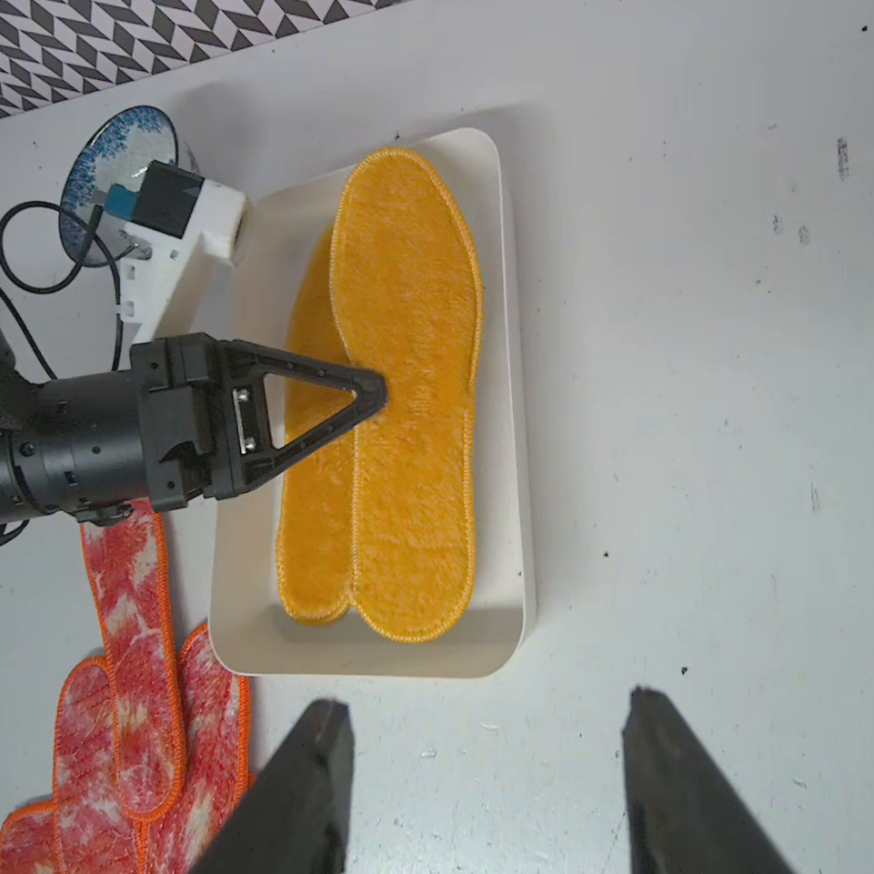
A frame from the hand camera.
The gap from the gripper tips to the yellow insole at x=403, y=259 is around 25.6 centimetres.
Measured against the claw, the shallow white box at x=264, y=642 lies left.
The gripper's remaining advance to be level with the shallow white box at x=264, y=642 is 18.1 centimetres.
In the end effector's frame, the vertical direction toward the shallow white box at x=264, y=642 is down.
